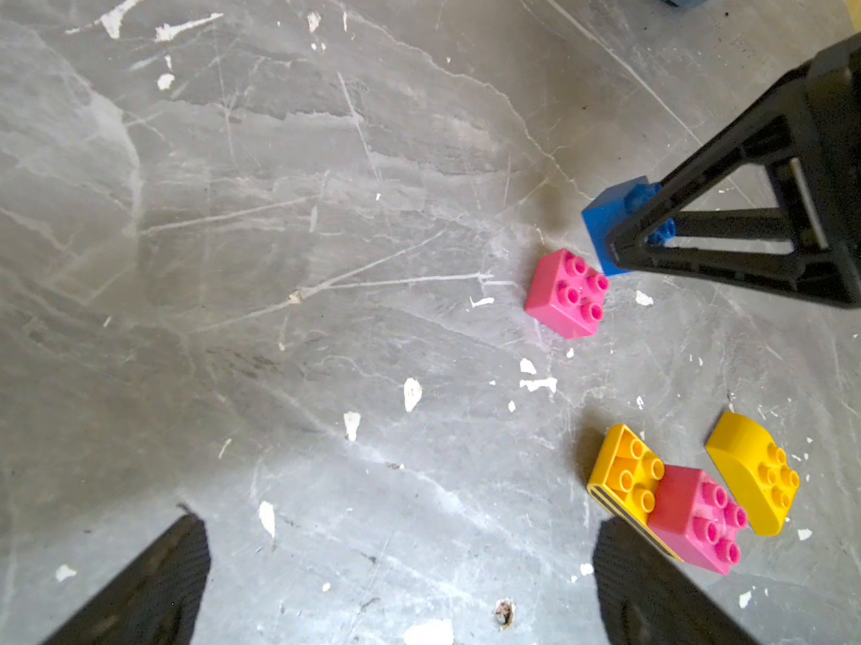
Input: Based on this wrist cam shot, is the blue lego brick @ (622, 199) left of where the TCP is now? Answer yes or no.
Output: no
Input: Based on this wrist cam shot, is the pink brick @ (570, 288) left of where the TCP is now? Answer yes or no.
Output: no
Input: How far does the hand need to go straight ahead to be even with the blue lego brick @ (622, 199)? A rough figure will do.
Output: roughly 13 cm
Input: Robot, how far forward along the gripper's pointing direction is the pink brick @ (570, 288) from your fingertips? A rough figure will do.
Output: roughly 13 cm
